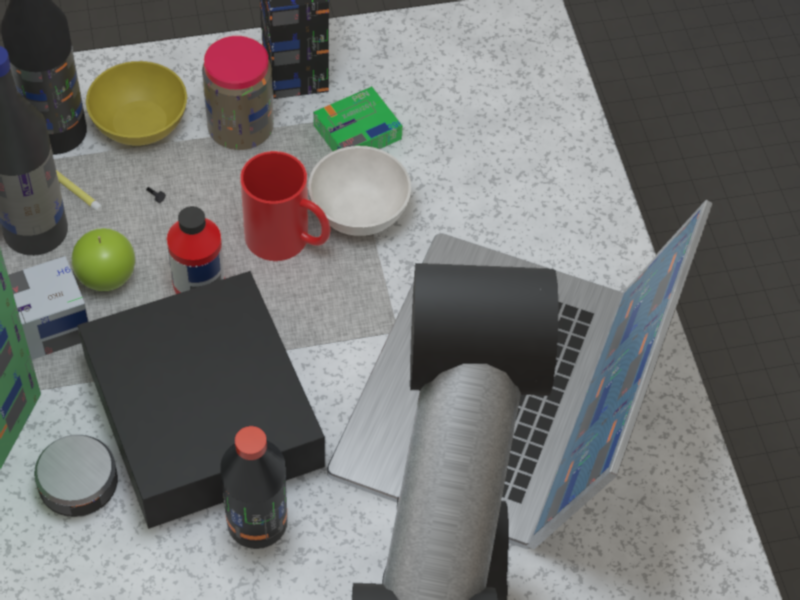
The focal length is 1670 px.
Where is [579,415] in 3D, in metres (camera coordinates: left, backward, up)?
(-0.196, -1.828, -0.126)

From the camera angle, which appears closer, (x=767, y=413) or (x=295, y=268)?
(x=295, y=268)

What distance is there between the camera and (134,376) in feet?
5.864

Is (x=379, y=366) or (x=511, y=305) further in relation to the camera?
(x=379, y=366)

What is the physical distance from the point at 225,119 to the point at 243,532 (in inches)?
21.02

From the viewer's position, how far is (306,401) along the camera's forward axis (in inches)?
69.98

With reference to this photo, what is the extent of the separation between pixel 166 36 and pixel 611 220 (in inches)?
48.54

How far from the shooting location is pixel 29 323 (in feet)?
5.957

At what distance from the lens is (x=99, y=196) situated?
6.576ft

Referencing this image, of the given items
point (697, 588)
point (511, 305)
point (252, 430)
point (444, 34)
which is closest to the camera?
point (511, 305)

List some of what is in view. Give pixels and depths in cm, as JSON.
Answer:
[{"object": "bottle", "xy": [194, 250], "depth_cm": 184.6}, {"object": "pen", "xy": [79, 192], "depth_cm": 199.5}]

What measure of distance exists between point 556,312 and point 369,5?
1.890 metres

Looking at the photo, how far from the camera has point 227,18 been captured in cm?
300.7

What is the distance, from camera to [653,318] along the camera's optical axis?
5.635ft

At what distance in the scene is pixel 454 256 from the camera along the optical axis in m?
1.960

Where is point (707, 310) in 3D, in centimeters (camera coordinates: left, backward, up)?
(-49.4, -268.6, -1.7)

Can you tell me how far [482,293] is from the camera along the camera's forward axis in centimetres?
124.1

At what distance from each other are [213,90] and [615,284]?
0.524 m
